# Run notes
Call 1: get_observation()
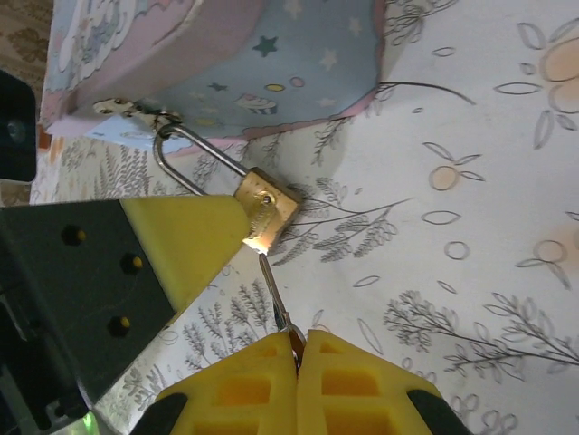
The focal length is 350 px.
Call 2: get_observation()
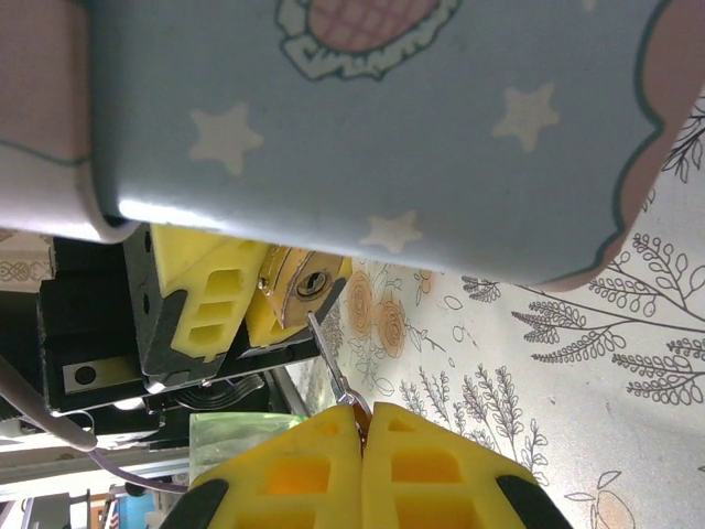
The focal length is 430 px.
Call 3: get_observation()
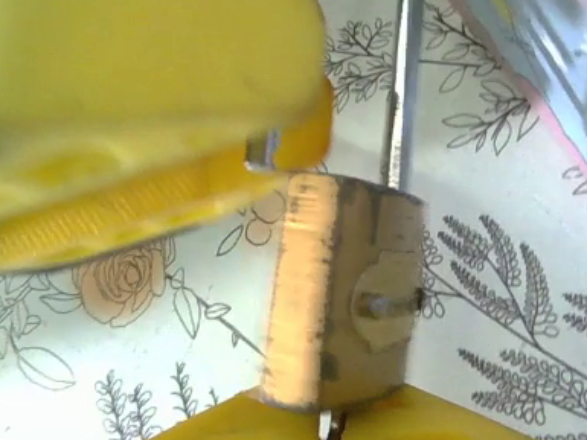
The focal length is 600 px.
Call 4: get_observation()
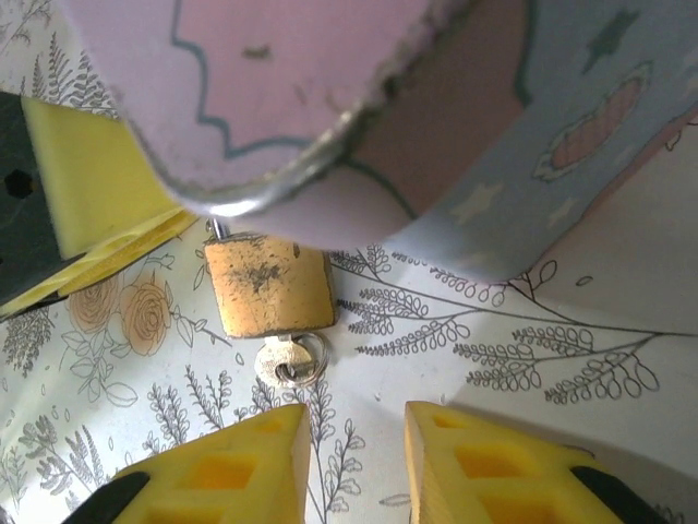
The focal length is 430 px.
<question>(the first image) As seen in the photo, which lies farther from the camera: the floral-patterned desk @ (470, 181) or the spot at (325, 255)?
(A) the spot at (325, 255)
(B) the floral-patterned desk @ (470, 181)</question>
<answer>(A)</answer>
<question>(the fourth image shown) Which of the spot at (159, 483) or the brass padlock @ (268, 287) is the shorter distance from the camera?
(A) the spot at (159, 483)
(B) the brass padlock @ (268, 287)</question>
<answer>(A)</answer>
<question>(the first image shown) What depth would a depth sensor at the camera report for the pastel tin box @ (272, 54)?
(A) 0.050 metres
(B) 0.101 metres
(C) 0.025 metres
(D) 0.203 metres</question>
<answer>(B)</answer>
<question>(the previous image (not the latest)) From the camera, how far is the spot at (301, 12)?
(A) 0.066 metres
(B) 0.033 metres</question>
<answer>(A)</answer>
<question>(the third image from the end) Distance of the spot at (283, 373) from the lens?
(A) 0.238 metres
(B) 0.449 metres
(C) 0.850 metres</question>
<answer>(B)</answer>
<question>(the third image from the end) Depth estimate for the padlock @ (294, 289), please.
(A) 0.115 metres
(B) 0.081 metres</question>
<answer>(A)</answer>
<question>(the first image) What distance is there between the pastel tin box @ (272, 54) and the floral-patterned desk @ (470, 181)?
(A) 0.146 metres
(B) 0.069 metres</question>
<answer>(B)</answer>
